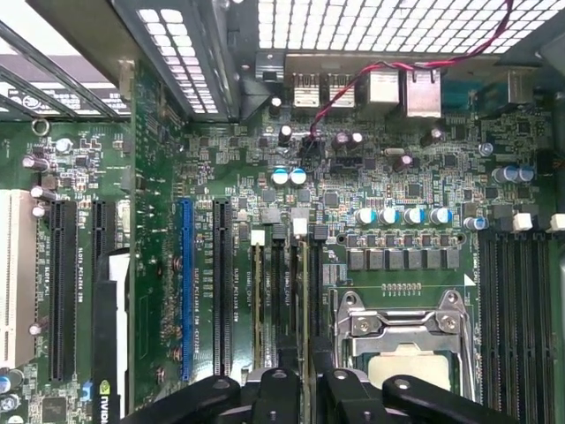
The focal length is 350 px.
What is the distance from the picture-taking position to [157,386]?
13.4cm

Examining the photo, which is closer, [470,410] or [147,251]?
[470,410]

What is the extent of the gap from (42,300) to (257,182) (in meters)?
0.127

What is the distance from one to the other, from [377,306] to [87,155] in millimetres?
174

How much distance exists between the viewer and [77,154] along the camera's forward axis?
184 mm

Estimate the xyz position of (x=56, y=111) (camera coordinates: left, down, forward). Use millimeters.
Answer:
(112, -53, 174)

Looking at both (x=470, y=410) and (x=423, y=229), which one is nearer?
(x=470, y=410)

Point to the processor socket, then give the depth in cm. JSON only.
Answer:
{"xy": [401, 349], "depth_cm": 18.2}

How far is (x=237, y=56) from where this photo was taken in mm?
155

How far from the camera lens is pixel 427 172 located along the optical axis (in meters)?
0.193

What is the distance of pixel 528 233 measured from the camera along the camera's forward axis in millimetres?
186

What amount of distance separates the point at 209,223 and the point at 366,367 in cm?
11.2

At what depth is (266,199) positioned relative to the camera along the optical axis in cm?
18.7

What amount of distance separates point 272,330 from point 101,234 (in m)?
0.100

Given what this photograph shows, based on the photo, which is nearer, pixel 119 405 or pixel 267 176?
pixel 119 405

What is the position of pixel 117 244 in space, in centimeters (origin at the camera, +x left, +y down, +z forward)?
(8.6, 1.4, 18.3)

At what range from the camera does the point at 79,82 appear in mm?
142

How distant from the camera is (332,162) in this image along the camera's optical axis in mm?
185
